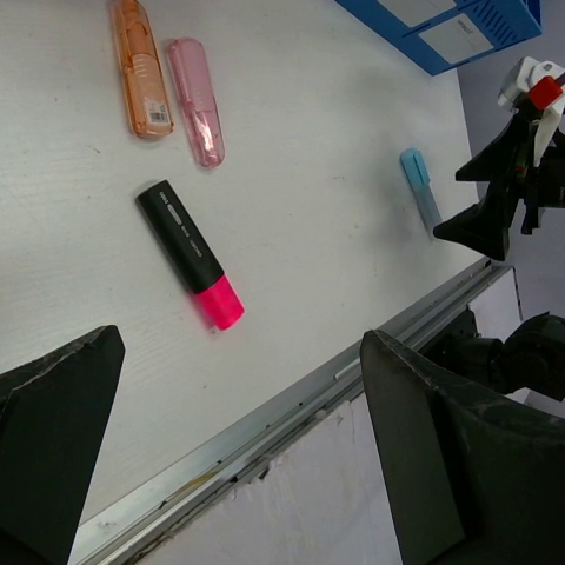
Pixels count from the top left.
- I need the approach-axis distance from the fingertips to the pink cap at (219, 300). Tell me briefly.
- 4.2 in along the approach axis.
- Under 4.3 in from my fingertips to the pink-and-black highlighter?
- nope
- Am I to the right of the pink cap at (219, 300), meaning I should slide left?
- yep
